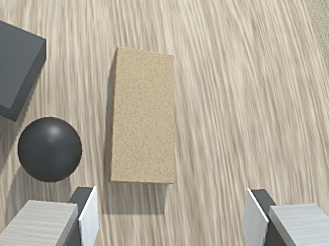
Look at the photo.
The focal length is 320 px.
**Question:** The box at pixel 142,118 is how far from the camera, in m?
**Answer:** 0.355 meters

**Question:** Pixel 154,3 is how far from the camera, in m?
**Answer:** 0.427 meters

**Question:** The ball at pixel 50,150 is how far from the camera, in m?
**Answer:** 0.271 meters

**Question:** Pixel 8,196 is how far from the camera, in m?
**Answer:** 0.306 meters

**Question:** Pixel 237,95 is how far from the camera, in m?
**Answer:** 0.437 meters

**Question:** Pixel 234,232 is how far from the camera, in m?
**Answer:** 0.386 meters

